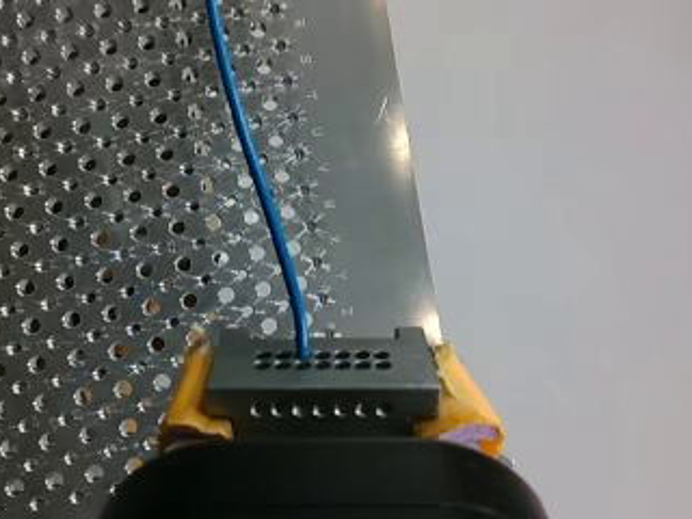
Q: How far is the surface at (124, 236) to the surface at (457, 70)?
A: Approx. 21.3cm.
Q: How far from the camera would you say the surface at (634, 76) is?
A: Approx. 40.6cm.
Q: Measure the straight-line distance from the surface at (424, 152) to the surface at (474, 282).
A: Approx. 8.0cm.
